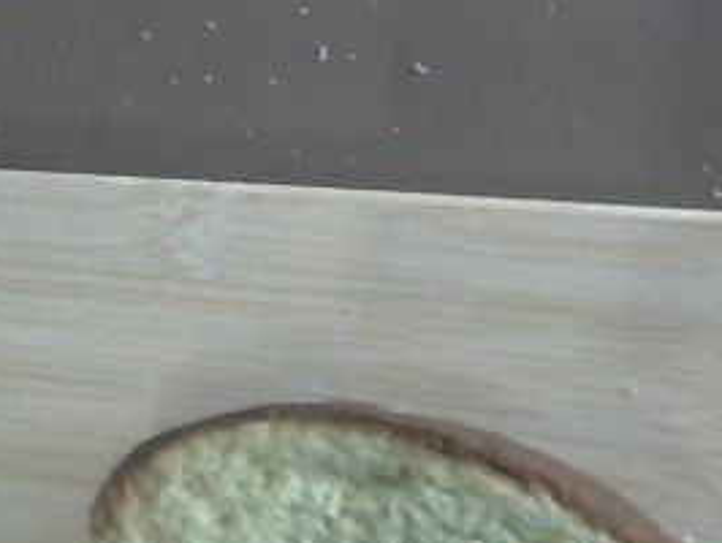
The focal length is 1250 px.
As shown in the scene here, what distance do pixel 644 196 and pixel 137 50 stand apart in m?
0.103

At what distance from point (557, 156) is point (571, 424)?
0.047m

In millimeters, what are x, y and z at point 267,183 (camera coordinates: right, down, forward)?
(-17, -16, 235)

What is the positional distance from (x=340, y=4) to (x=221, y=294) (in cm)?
5.8

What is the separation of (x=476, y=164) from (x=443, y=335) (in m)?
0.033

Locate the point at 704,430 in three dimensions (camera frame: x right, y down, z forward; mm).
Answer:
(52, 24, 190)

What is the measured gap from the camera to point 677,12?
20.8cm

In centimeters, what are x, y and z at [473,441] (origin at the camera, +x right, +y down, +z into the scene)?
(1.7, 2.5, 18.8)

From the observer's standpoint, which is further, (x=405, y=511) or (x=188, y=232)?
(x=188, y=232)

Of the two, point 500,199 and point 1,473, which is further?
point 1,473

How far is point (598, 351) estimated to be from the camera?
19.7 centimetres

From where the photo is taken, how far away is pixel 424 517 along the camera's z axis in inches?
7.41

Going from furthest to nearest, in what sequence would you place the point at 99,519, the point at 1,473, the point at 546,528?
the point at 1,473 → the point at 99,519 → the point at 546,528

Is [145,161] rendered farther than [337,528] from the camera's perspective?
Yes

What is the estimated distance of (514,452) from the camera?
18.8 cm

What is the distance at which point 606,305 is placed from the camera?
7.73 inches

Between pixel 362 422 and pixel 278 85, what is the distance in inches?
2.90

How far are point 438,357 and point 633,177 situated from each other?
0.148 ft

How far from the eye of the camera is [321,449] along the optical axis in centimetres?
19.4

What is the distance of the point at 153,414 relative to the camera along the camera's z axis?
0.737 feet

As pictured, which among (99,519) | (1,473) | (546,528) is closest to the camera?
(546,528)

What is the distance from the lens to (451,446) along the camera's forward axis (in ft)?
0.611

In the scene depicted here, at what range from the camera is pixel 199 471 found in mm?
201
